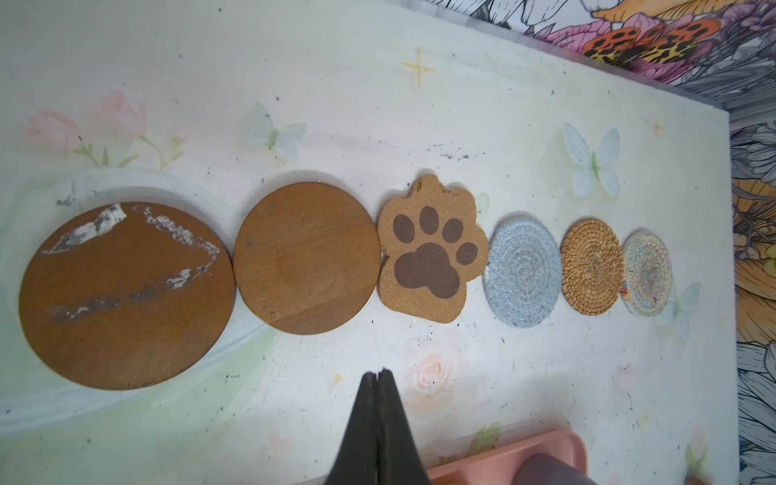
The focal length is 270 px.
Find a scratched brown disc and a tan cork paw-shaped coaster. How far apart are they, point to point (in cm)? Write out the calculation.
Scratched brown disc: at (127, 292), depth ≈ 17.0 cm
Tan cork paw-shaped coaster: at (432, 236), depth ≈ 25.1 cm
Difference in the image plane ≈ 20.8 cm
Depth difference = 25.1 - 17.0 = 8.1 cm
Distance = sqrt(difference in the image plane^2 + depth difference^2) = sqrt(20.8^2 + 8.1^2) = 22.3 cm
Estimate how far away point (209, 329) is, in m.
0.18
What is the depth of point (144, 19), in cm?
18.7
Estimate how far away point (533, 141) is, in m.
0.30
